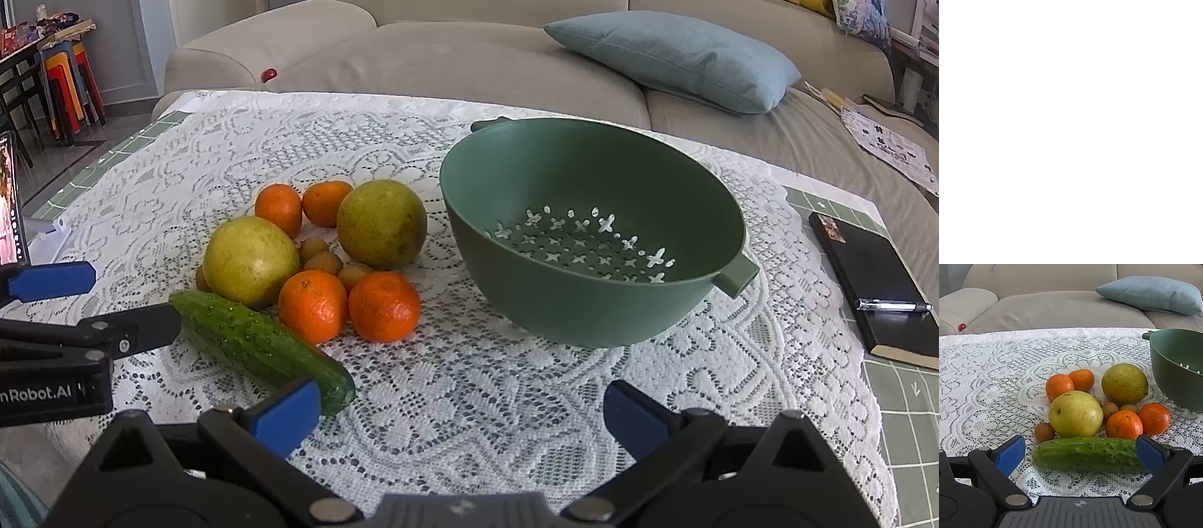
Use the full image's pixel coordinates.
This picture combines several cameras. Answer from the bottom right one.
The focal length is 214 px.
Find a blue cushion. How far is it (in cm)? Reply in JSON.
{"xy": [1153, 294], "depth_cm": 75.5}
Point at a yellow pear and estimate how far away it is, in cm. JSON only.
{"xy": [1076, 414], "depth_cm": 23.3}
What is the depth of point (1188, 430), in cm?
27.5
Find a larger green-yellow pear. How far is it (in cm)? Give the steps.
Location: (1125, 383)
Edge pixels: (1102, 388), (1147, 380)
Apparent span = √((1147 - 1102)² + (388 - 380)²) = 46 px
Actual span ≈ 6.7 cm
Distance = focal length × actual span / apparent span = 214 × 6.7 / 46 = 31.2 cm
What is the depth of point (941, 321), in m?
0.67
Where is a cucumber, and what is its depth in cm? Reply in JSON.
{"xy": [1087, 455], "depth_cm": 20.8}
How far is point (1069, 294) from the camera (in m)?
0.98
